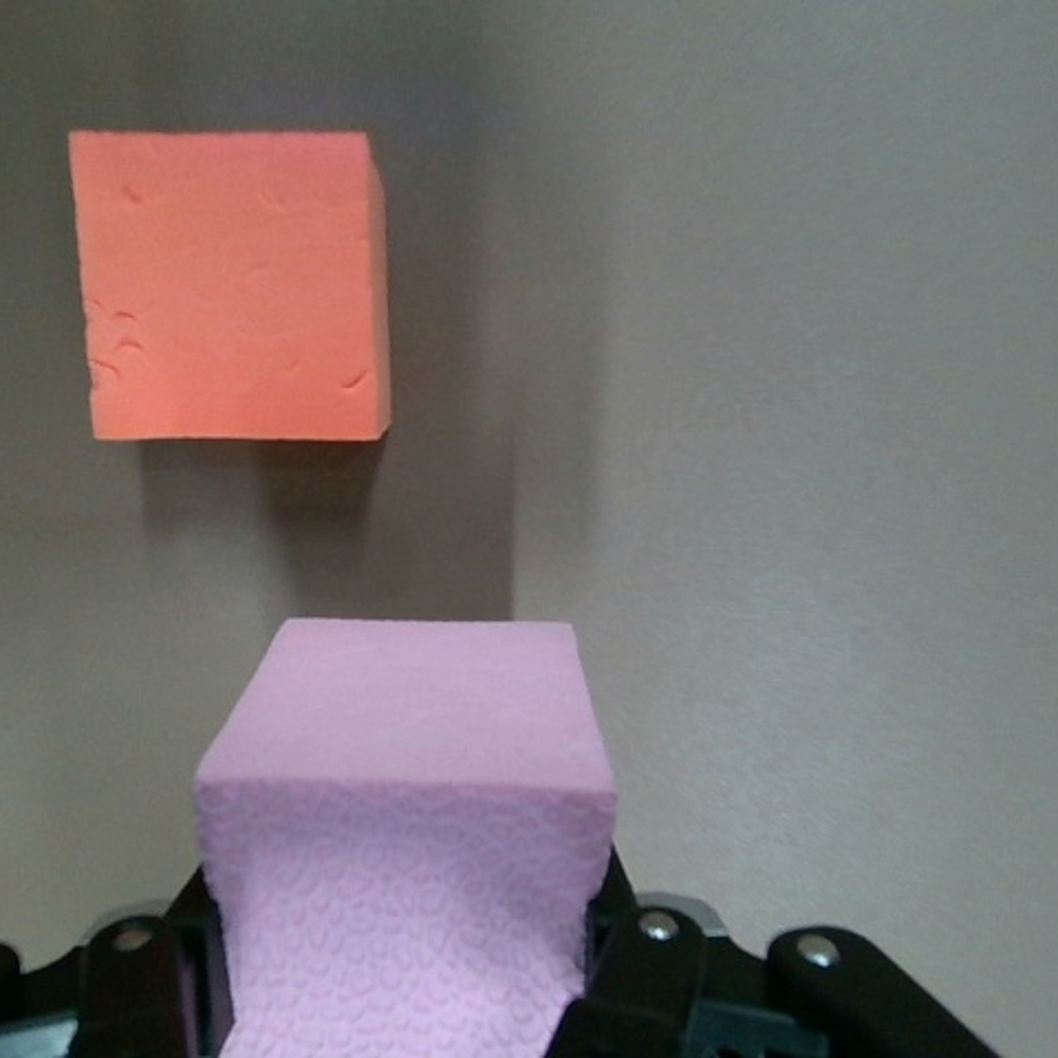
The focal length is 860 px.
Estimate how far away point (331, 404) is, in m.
0.183
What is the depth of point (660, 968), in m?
0.105
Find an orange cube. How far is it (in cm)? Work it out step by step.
Location: (232, 247)
Edge pixels: (230, 135), (230, 437)
Apparent size = 437 − 135 = 302 px
Physical size ≈ 6.2 cm
Distance from the camera = focal length × physical size / apparent size = 860 × 6.2 / 302 = 17.7 cm
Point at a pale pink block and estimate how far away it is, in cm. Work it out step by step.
Location: (408, 799)
Edge pixels: (201, 838), (609, 838)
Apparent size = 609 − 201 = 408 px
Physical size ≈ 5.9 cm
Distance from the camera = focal length × physical size / apparent size = 860 × 5.9 / 408 = 12.4 cm
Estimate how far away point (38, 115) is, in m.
0.236
